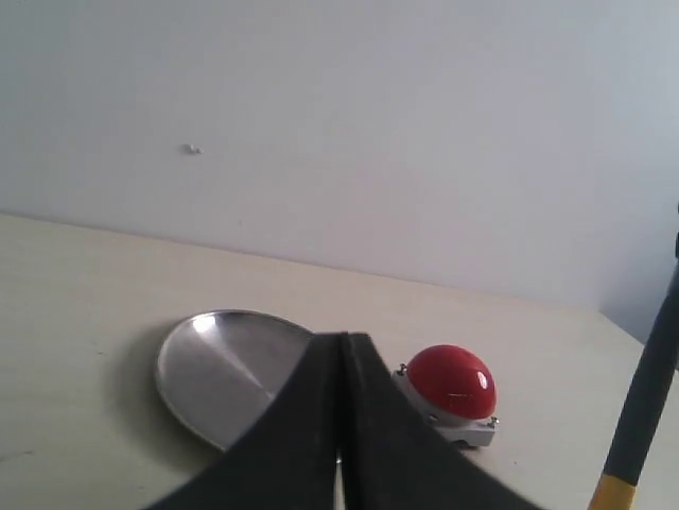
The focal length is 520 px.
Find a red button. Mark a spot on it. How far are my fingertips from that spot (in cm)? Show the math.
Where the fingertips would meet: pixel (344, 370), depth ≈ 12.0 cm
Red button: pixel (447, 374), depth ≈ 49.7 cm
Ahead = object depth - fingertip depth = 49.7 - 12.0 = 37.7 cm
Right of the fingertips ≈ 10.3 cm
Down from the fingertips ≈ 10.4 cm
Distance = √(ahead² + right² + down²) = √(37.7² + 10.3² + 10.4²) = 40.4 cm
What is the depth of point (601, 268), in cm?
100.4
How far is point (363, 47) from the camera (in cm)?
63.4
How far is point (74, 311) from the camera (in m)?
0.478
